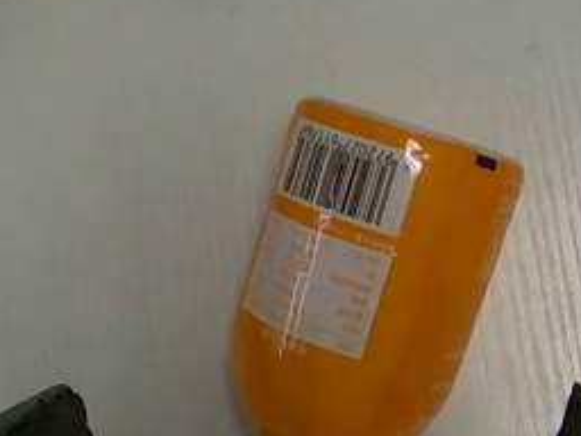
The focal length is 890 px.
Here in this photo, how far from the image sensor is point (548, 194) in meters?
0.273

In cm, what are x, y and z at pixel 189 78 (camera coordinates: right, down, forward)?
(-3.2, -4.5, 29.8)

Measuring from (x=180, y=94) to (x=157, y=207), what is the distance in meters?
0.038

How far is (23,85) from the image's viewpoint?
30.6 centimetres

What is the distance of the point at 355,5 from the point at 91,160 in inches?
3.89

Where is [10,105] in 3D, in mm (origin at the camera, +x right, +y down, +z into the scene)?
(-92, -36, 305)

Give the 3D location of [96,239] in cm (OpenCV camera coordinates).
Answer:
(-6.2, 0.8, 29.2)

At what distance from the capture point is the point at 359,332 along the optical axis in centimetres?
20.7

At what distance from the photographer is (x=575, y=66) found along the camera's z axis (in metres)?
0.279

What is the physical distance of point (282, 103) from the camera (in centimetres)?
29.2

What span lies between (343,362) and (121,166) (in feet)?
0.396

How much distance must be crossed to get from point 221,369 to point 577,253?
116 millimetres

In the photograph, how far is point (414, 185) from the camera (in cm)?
20.6

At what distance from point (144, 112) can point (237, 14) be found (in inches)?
1.73

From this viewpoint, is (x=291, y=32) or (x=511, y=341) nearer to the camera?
(x=511, y=341)

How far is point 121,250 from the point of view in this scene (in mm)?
290

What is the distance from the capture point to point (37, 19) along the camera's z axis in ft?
1.017

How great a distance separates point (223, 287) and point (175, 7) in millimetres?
94

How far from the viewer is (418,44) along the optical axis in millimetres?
289
